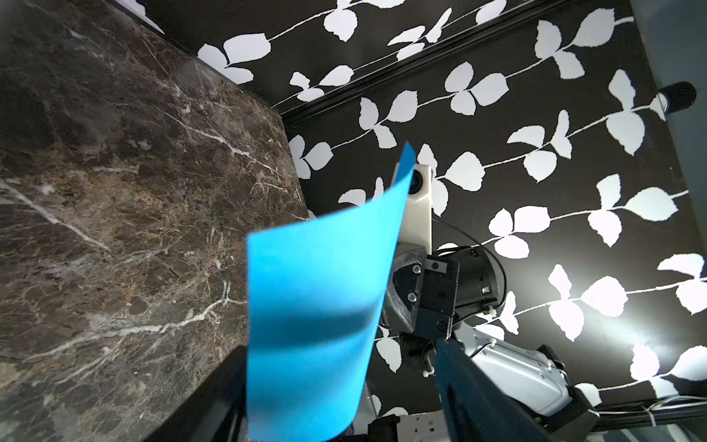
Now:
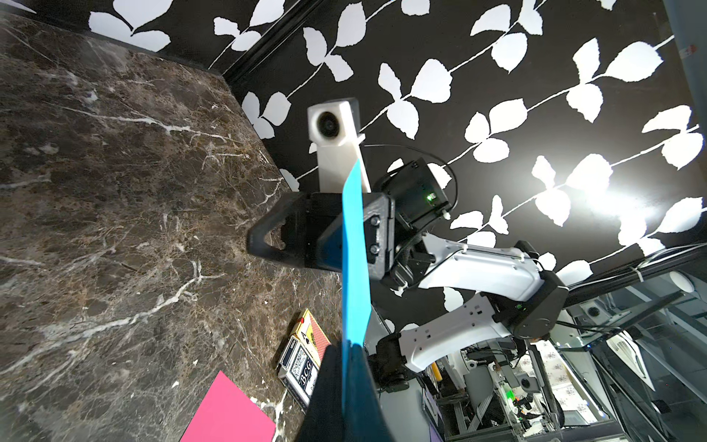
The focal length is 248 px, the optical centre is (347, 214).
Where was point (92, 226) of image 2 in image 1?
[156, 224]
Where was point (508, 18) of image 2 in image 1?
[542, 137]
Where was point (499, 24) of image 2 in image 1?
[533, 140]
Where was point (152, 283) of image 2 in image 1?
[188, 294]
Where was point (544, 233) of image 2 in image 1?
[554, 343]
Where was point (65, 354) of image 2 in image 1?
[100, 350]
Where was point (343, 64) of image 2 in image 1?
[389, 135]
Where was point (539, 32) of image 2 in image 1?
[568, 156]
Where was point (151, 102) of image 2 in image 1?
[226, 125]
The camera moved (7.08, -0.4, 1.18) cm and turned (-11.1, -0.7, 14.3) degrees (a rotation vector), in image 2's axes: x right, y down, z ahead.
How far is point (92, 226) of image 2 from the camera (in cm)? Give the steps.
In image 1: (156, 224)
Lens distortion: small
Corrected for the turn = (156, 224) rotated by (11.1, 0.7, -14.3) degrees = (164, 222)
Parallax in x = 164 − 92 = 72 px
Pixels from centre = 164 − 347 = -183 px
Depth = (focal length × move right − pixels from centre × move ahead) ÷ parallax = (248 × 7.08 − (-183) × 1.18) ÷ 72 = (1755.84 − (-215.94)) ÷ 72 = 1971.78 ÷ 72 = 27.4 cm
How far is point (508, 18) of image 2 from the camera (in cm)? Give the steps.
In image 1: (542, 137)
Lens distortion: small, but non-square pixels can throw off triangulation
Depth by eye ≈ 58.6 cm
